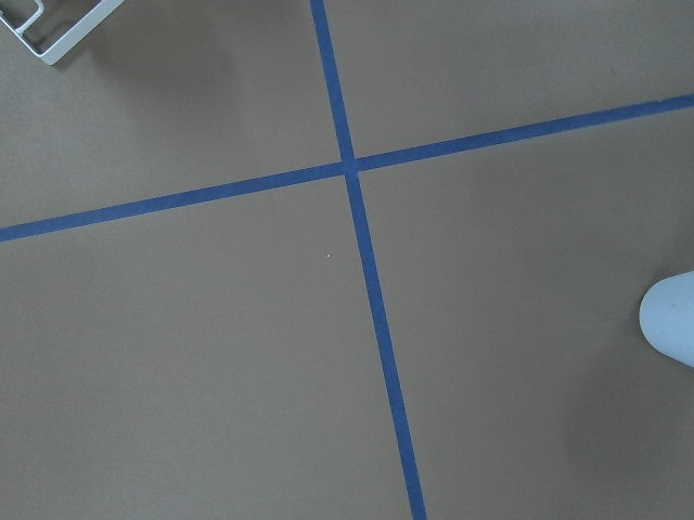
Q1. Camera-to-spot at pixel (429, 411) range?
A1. Roughly 363 millimetres.

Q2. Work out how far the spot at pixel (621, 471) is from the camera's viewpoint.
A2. Roughly 359 millimetres.

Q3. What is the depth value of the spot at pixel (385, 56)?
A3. Roughly 374 millimetres.

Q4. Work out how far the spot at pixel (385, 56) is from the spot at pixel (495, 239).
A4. Roughly 158 millimetres.

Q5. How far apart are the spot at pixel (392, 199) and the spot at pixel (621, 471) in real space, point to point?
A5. Roughly 256 millimetres.

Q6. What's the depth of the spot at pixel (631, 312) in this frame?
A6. Roughly 364 millimetres.

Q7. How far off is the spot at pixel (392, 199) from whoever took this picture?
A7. Roughly 370 millimetres.

